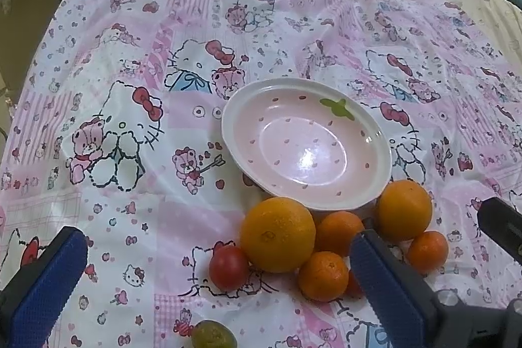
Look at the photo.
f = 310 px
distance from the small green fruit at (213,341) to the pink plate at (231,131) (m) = 0.208
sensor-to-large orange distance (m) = 0.226
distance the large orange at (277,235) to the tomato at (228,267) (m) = 0.045
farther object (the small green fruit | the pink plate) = pink plate
